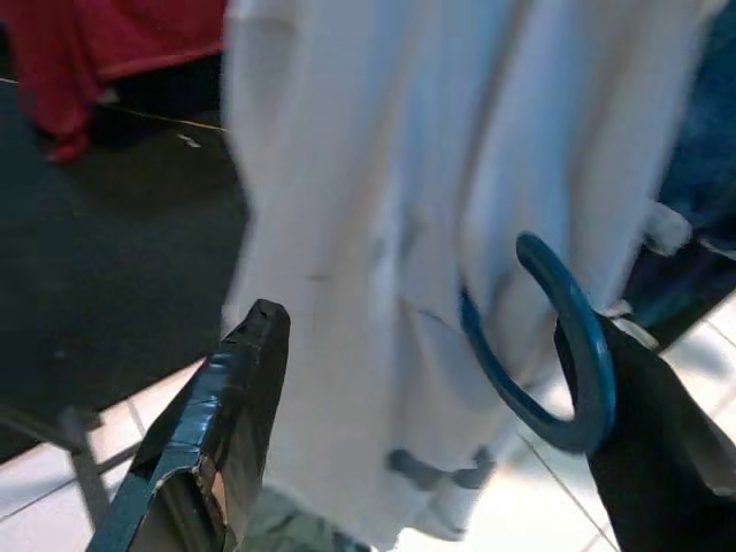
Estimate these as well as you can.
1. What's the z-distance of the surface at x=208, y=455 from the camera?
62 millimetres
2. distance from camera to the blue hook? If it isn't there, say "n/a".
77 millimetres
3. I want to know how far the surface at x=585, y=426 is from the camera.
79 millimetres
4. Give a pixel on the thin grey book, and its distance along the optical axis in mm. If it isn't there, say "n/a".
n/a
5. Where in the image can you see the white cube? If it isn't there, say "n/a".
n/a
